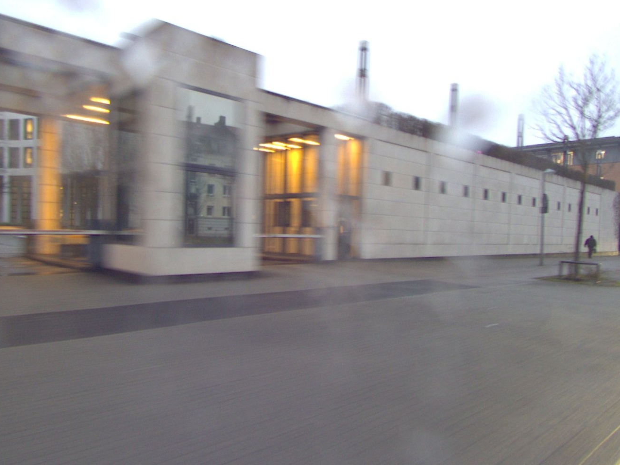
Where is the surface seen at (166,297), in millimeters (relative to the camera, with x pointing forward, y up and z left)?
(8138, -1124, 2559)

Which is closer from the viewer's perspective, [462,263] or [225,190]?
[225,190]

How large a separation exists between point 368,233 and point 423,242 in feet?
13.9

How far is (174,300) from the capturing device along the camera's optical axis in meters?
7.91

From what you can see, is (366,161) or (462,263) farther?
(462,263)

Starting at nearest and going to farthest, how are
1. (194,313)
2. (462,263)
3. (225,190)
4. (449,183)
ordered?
(194,313) → (225,190) → (462,263) → (449,183)

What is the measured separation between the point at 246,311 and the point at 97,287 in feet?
11.6

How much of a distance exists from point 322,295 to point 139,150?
16.5ft

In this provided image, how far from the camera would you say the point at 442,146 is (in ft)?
77.6

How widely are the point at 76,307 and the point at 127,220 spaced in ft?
17.6

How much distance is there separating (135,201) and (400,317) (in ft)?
20.1

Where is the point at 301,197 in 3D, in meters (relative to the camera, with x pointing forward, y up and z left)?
(18.26, 1.30, 0.35)

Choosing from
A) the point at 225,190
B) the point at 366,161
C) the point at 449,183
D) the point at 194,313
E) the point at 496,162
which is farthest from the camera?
the point at 496,162

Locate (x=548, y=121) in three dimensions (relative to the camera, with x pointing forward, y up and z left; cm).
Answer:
(1723, 366, -808)

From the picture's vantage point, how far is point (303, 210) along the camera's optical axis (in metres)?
18.5

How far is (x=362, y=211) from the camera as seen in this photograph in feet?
64.1

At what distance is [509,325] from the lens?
7.84m

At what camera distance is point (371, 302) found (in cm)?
902

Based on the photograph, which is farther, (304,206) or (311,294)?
(304,206)

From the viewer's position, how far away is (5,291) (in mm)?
7698

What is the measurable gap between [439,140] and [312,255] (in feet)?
31.6

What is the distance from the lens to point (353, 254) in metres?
19.8

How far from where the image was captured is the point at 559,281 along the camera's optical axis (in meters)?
15.6
